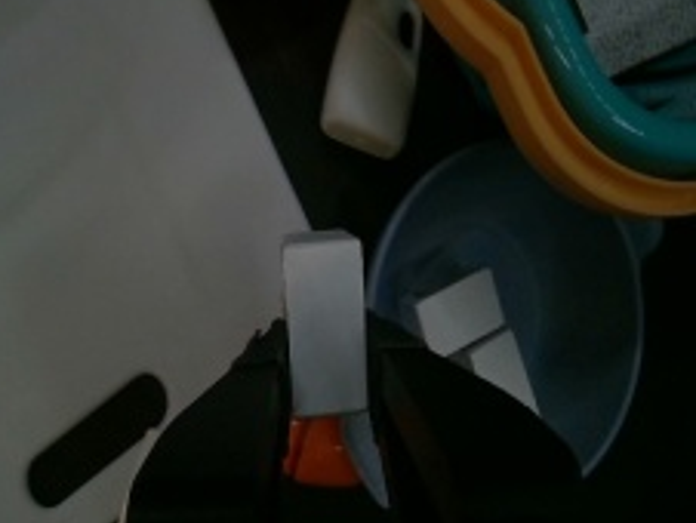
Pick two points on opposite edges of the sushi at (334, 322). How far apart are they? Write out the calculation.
Physical size ~ 1.9 cm
Endpoints: (288, 325), (365, 321)
Size in the image = sqrt((365 - 288)**2 + (325 - 321)**2) = 77 px
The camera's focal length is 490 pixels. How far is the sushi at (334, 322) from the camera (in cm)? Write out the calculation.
Distance = focal length * physical size / size in the image = 490 * 1.9 / 77 = 12.1 cm
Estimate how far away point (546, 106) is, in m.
0.115
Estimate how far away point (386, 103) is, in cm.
21.3
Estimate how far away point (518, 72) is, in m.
0.113
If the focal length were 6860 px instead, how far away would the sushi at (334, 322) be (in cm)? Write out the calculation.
Distance = focal length * physical size / size in the image = 6860 * 1.9 / 77 = 169.3 cm
